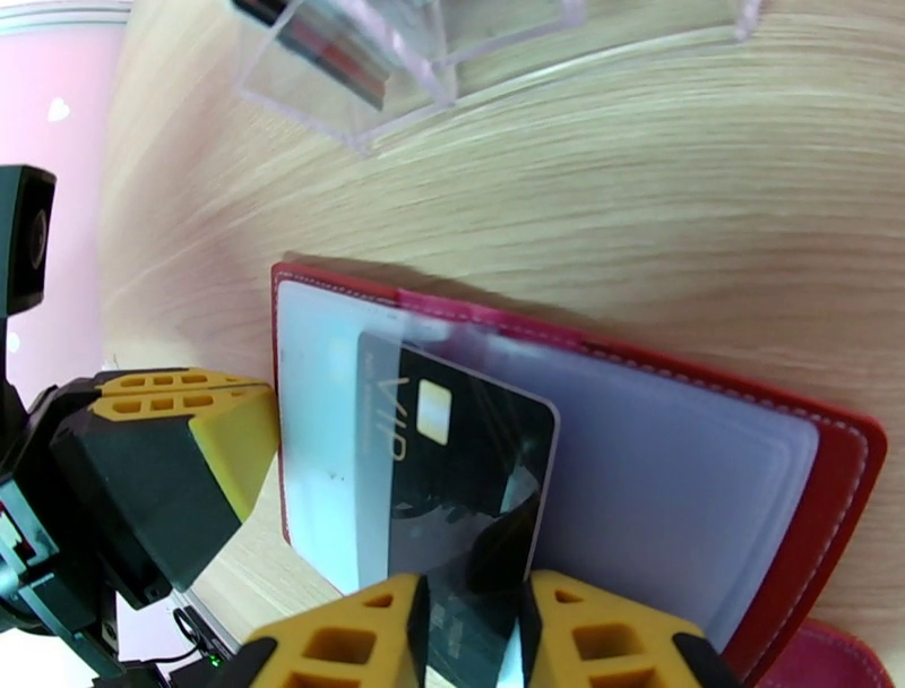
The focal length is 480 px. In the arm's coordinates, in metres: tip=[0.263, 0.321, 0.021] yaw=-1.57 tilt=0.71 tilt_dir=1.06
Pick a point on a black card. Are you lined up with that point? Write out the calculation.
Black card: at (463, 475)
Spot straight below the gripper: (479, 590)
Error right in the image ≈ -0.004 m
Error up in the image ≈ 0.026 m
Image right, in the arm's axes = (cos(yaw), sin(yaw)) = (cos(-1.57), sin(-1.57)) = (0.001, -1.000)
Image up, in the arm's axes = (-sin(yaw), cos(yaw)) = (1.000, 0.001)
Move = error right × image right + error up × image up = -0.004 × (0.001, -1.000) + 0.026 × (1.000, 0.001) = (0.026, 0.004) m
Goal = tip + move = (0.263, 0.321) + (0.026, 0.004) = (0.289, 0.325) m
Length of the move = √(0.026² + 0.004²) = 0.026 m
Lined up (within 0.02 m)? 0.026 ≥ 0.02, so no
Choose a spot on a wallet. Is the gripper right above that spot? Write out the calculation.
Wallet: at (837, 454)
Spot straight below the gripper: (479, 590)
Error right in the image ≈ 0.061 m
Error up in the image ≈ 0.039 m
Image right, in the arm's axes = (cos(yaw), sin(yaw)) = (cos(-1.57), sin(-1.57)) = (0.001, -1.000)
Image up, in the arm's axes = (-sin(yaw), cos(yaw)) = (1.000, 0.001)
Move = error right × image right + error up × image up = 0.061 × (0.001, -1.000) + 0.039 × (1.000, 0.001) = (0.039, -0.061) m
Goal = tip + move = (0.263, 0.321) + (0.039, -0.061) = (0.302, 0.260) m
Length of the move = √(0.039² + (-0.061)²) = 0.072 m
Lined up (within 0.02 m)? 0.072 ≥ 0.02, so no
